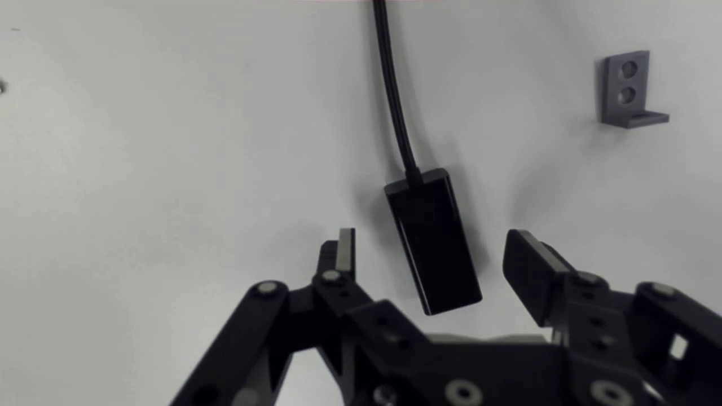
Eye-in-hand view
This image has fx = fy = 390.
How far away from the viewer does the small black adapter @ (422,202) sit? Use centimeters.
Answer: 16.0 centimeters
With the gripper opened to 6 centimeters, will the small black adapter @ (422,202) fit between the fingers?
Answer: Yes
